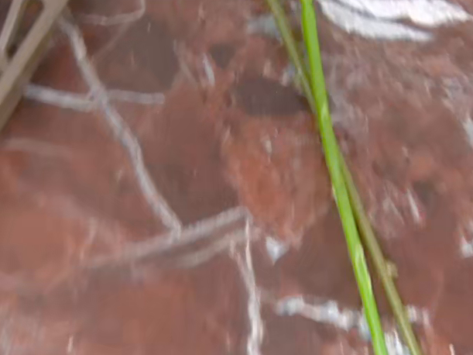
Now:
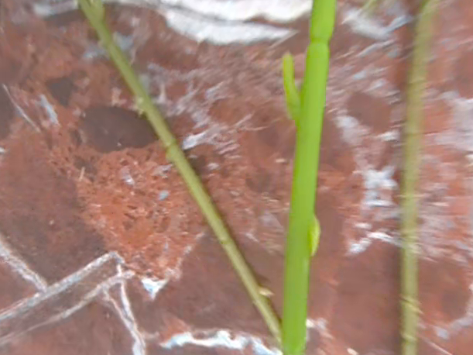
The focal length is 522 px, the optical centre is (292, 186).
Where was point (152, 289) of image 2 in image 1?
[273, 251]
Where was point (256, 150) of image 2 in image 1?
[384, 138]
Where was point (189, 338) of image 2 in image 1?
[301, 304]
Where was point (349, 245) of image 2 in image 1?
[461, 244]
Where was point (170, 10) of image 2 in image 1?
[325, 0]
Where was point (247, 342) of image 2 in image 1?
[353, 320]
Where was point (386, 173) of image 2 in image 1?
out of view
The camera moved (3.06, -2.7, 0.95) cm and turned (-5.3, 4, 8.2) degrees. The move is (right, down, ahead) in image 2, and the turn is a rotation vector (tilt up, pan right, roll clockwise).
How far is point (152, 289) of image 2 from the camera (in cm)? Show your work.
Match in image 1: (273, 251)
Lens distortion: small, but non-square pixels can throw off triangulation
Depth by eye ≈ 18.0 cm
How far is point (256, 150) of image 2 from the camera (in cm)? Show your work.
Match in image 1: (384, 138)
Lens distortion: small
Without the rotation = (384, 138) rotated by (5.3, -4, -8.2) degrees = (337, 79)
Parallax in x = 337 - 256 = 81 px
Pixels from centre = 337 - 292 = 45 px
Depth = (focal length × move right - pixels from centre × move ahead) / parallax = (522 × 3.06 - 45 × 0.95) / 81 = (1597.32 - 42.75) / 81 = 1554.57 / 81 = 19.2 cm
